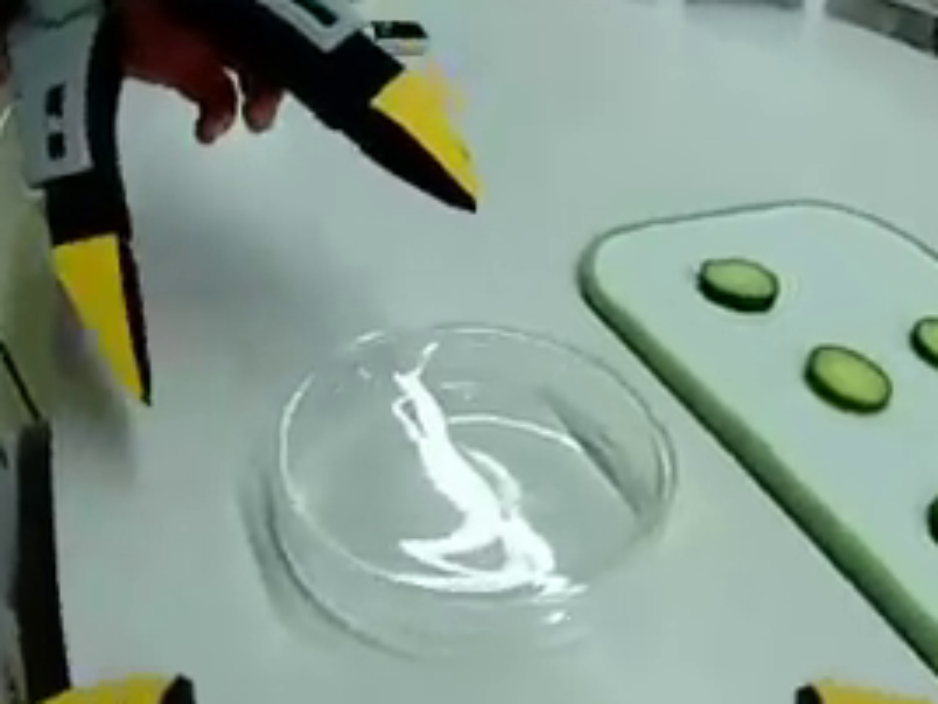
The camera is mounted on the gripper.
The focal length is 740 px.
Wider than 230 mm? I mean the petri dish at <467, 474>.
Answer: Nope.
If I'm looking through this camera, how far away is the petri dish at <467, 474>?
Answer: From the viewpoint of this photo, the petri dish at <467, 474> is 20.3 cm away.
